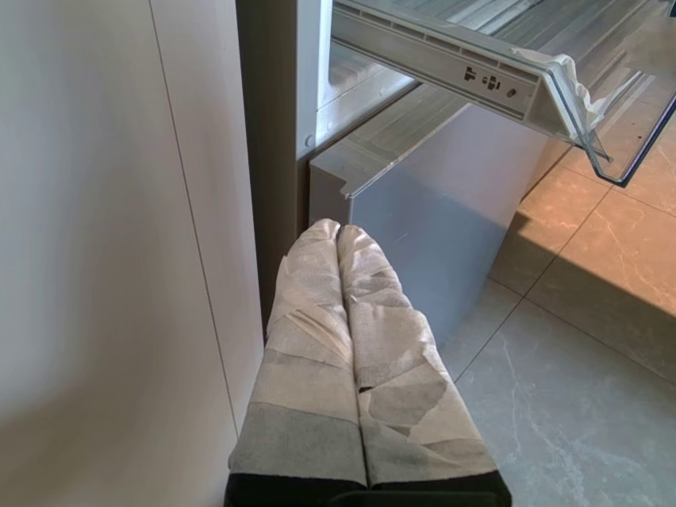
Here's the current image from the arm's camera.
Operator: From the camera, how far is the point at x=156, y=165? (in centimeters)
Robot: Close to 35.0 centimeters.
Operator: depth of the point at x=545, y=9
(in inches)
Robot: The point at x=545, y=9 sits about 25.3 inches away.
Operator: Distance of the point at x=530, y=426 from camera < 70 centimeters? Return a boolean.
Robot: False
